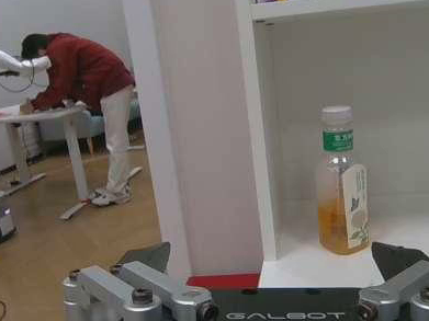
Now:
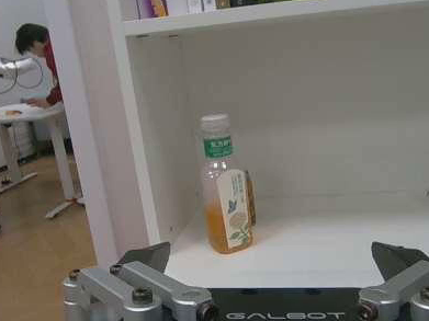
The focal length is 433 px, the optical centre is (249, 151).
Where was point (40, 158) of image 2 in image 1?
[46, 158]
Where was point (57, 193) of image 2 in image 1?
[68, 194]
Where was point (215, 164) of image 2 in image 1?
[335, 159]
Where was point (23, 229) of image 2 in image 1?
[39, 231]
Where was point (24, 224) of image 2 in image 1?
[39, 225]
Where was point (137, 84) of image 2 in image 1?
[258, 73]
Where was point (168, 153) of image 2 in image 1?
[272, 148]
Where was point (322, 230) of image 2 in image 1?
out of view
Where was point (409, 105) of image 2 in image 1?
out of view
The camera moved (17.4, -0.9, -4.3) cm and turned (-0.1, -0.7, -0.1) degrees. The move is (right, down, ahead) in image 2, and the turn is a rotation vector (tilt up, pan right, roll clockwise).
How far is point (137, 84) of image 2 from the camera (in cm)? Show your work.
Match in image 1: (258, 73)
Lens distortion: small
Corrected for the turn = (258, 73) rotated by (0.1, 0.7, 0.1) degrees = (263, 72)
Parallax in x = 263 - 137 = 126 px
Pixels from centre = 263 - 249 = 14 px
Depth = (focal length * move right - pixels from centre * move ahead) / parallax = (433 * 17.4 - 14 * (-4.3)) / 126 = (7534.2 - (-60.2)) / 126 = 7594.4 / 126 = 60.3 cm
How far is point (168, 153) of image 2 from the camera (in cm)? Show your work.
Match in image 1: (272, 148)
Lens distortion: small
Corrected for the turn = (272, 148) rotated by (0.1, 0.7, 0.1) degrees = (277, 147)
Parallax in x = 277 - 168 = 109 px
Pixels from centre = 277 - 249 = 28 px
Depth = (focal length * move right - pixels from centre * move ahead) / parallax = (433 * 17.4 - 28 * (-4.3)) / 109 = (7534.2 - (-120.4)) / 109 = 7654.6 / 109 = 70.2 cm
